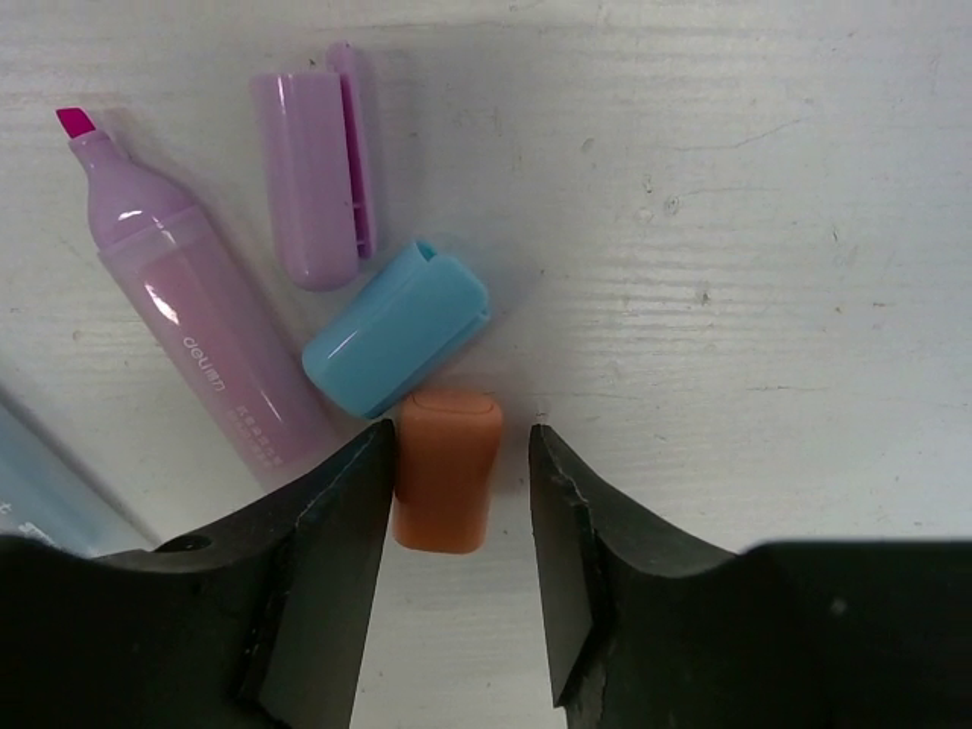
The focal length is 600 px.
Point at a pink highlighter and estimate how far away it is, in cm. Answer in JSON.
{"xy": [160, 246], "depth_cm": 12.1}
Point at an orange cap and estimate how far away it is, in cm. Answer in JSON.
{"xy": [450, 429], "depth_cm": 13.1}
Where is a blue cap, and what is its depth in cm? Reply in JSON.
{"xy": [422, 307], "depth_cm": 12.2}
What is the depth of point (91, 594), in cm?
4.0
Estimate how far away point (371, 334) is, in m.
0.12
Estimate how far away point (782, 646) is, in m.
0.03
